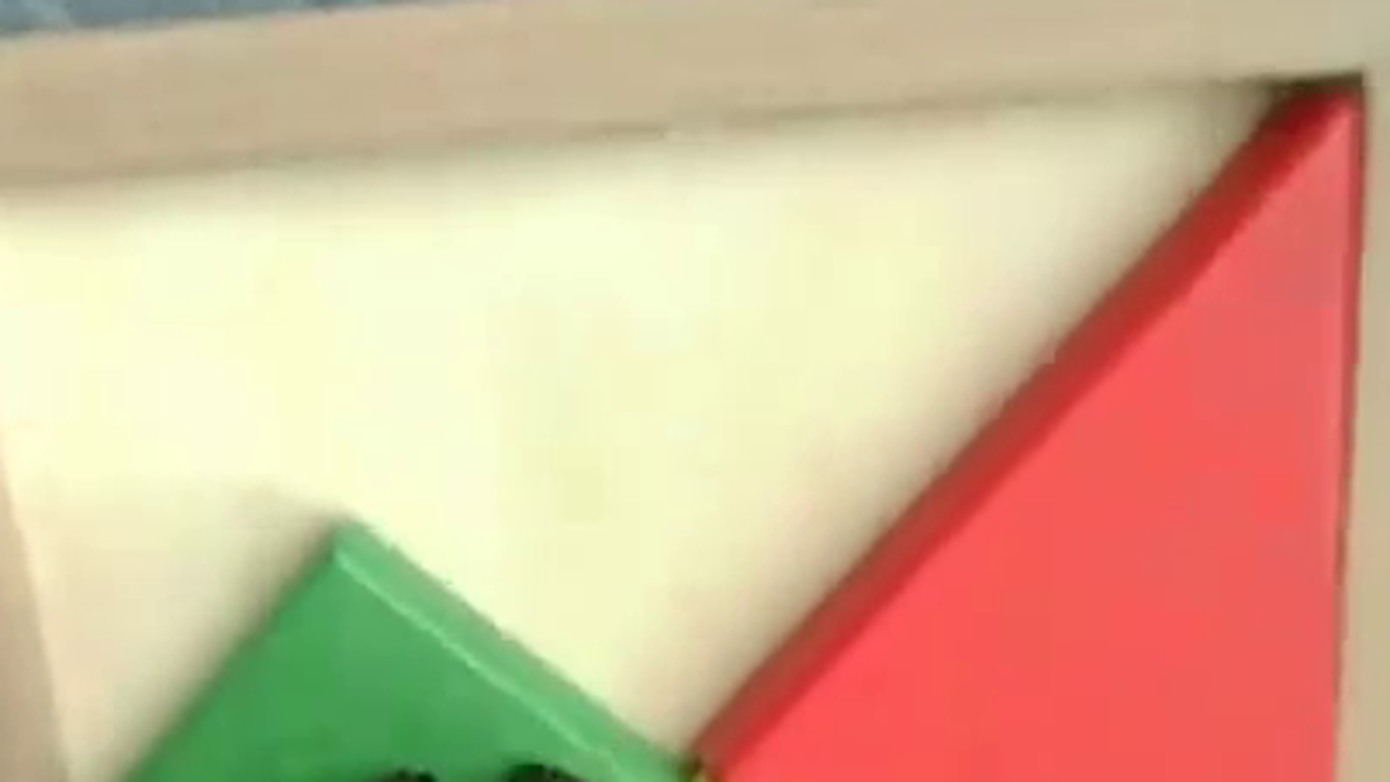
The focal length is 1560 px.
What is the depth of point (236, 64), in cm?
10.6
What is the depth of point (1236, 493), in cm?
11.5
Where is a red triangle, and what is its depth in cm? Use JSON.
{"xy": [1049, 735], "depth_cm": 12.0}
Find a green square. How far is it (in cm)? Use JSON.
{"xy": [375, 676], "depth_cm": 11.8}
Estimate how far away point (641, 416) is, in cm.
12.1
